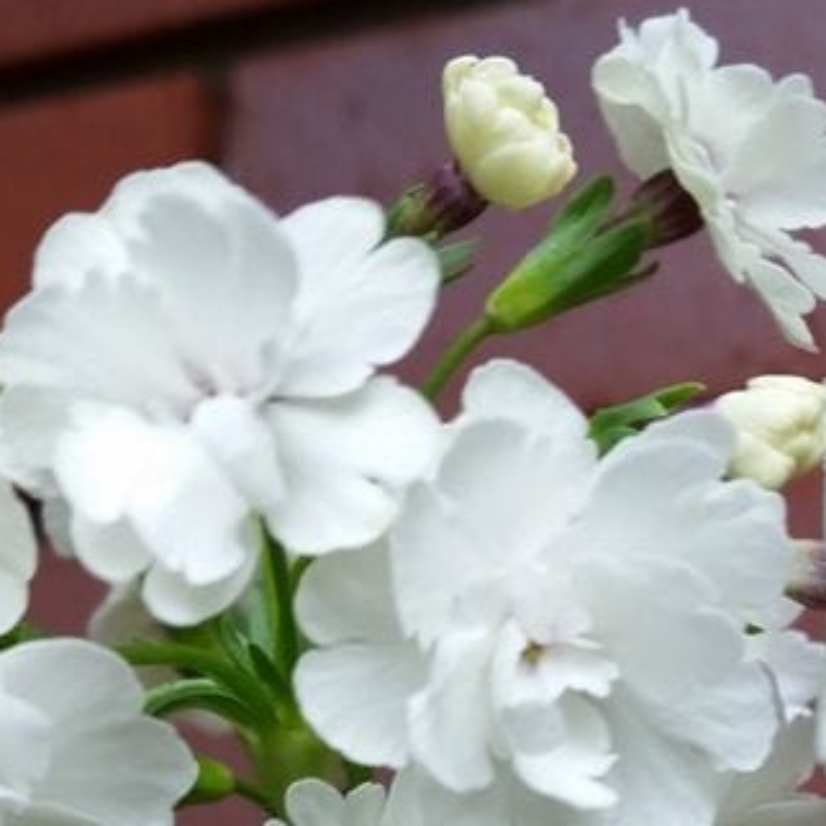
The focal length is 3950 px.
What's the z-distance of the white flower at <555, 629> from the camera?

The camera is 10 inches from the white flower at <555, 629>.

Along the viewing direction, how far away is the point at <380, 719>?

It's roughly 10 inches from the lens.

Please tell me the depth of the white flower cluster at <286, 604> as seen from the camera.

Estimated at 11 inches.

